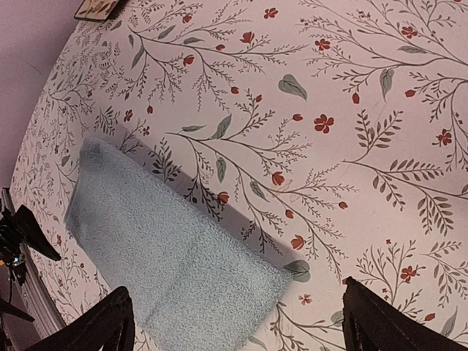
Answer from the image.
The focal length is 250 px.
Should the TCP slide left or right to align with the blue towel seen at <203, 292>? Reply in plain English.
Compared with the jaws, the blue towel seen at <203, 292> is off to the left.
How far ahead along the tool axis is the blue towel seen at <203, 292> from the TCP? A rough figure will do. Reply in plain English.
Projected onto the approach axis, the distance from the fingertips to the blue towel seen at <203, 292> comes to 8 centimeters.
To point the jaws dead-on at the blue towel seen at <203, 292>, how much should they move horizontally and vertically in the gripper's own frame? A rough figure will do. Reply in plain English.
The alignment correction needed for the blue towel seen at <203, 292> in the tool frame is 3 centimeters left and 10 centimeters down.
